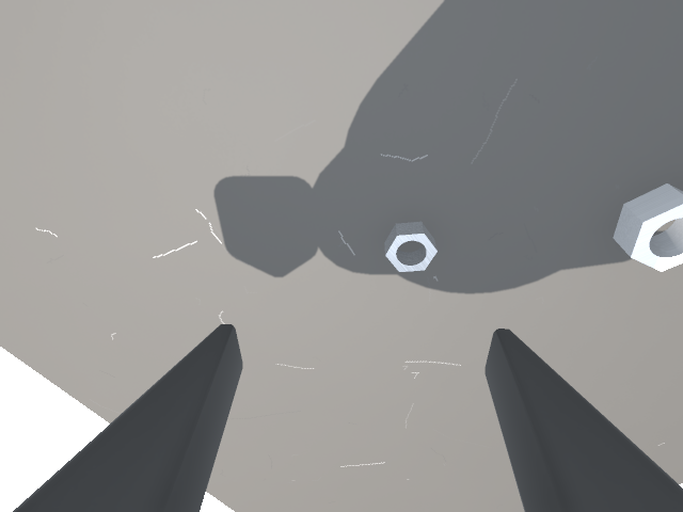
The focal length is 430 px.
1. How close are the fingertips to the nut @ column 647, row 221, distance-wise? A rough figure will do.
Around 8 cm
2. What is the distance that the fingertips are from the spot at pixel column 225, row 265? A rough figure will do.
Around 5 cm
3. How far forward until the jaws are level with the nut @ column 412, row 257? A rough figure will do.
Around 3 cm
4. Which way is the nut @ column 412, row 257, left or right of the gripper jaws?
Right
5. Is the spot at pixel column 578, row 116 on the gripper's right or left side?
Right
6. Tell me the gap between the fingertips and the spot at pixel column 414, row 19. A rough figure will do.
Around 8 cm
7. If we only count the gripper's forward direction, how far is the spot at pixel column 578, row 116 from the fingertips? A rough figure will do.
Around 3 cm
